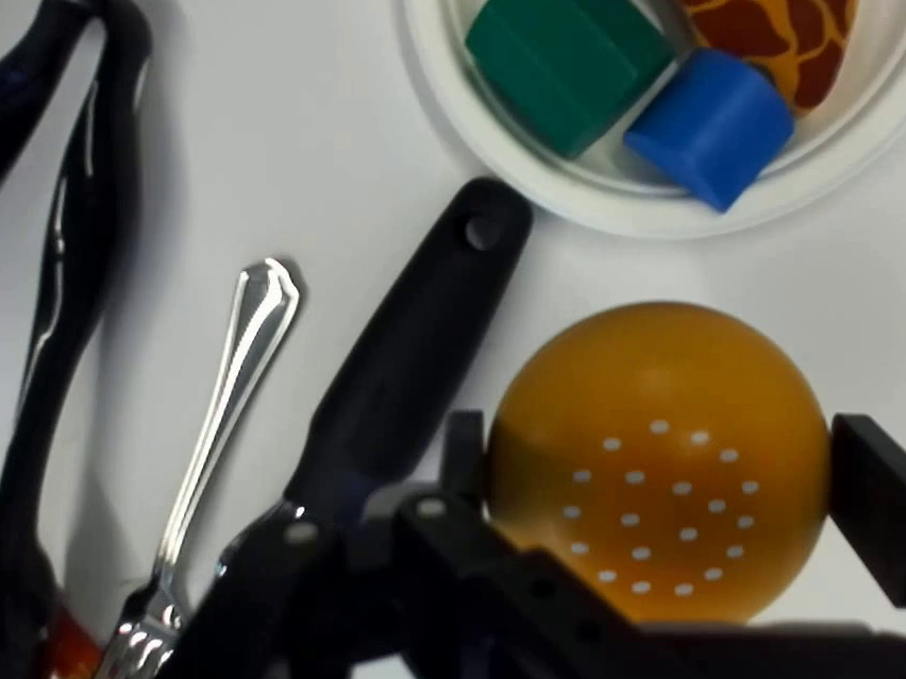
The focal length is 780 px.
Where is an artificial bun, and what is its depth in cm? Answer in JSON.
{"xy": [658, 392], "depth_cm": 15.2}
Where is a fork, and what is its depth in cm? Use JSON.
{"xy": [232, 377], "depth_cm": 26.1}
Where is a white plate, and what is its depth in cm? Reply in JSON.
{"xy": [673, 221], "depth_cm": 21.5}
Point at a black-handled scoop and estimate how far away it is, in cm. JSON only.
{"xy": [418, 340], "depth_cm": 21.9}
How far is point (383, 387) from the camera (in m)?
0.222
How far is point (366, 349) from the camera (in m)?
0.225
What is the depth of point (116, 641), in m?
0.291
